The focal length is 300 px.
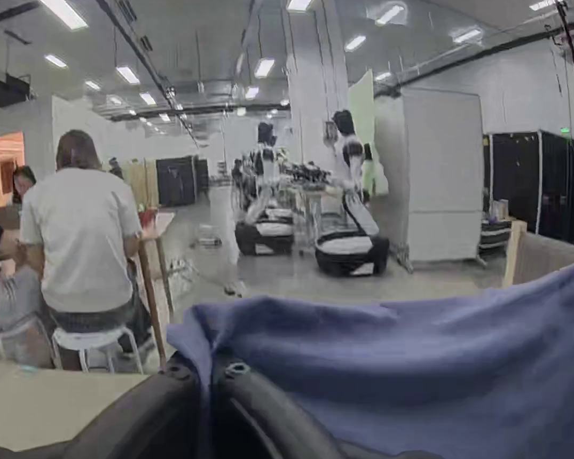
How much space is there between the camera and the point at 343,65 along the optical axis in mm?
5347

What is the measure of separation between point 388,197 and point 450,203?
723 millimetres

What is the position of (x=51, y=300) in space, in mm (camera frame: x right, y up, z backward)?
(-854, -282, -867)

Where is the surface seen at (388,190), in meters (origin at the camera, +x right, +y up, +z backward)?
(1.157, 0.418, -3.350)

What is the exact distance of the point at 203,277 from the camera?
9.297 ft

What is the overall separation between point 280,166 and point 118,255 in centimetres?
262.1

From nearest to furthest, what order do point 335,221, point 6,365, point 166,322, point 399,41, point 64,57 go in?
1. point 6,365
2. point 166,322
3. point 335,221
4. point 64,57
5. point 399,41

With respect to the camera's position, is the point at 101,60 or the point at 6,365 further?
the point at 101,60

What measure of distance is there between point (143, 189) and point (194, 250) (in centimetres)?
383.8

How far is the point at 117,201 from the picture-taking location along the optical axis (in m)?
0.999

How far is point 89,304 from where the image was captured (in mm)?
927

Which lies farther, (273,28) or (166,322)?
(273,28)

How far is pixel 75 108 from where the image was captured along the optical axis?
16.983ft

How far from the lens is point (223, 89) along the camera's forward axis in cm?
726.6

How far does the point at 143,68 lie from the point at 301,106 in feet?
12.947

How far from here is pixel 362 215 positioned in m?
2.917

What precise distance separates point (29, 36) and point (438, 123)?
7411 millimetres

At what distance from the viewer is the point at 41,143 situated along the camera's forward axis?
15.100 ft

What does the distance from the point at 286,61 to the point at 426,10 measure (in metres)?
4.050

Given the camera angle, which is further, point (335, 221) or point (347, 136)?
point (335, 221)

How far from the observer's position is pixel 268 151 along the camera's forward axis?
11.093ft

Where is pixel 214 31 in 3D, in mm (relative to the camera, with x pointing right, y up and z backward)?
(-1391, 4580, -5895)

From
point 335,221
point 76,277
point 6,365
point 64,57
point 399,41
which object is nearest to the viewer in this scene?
point 6,365
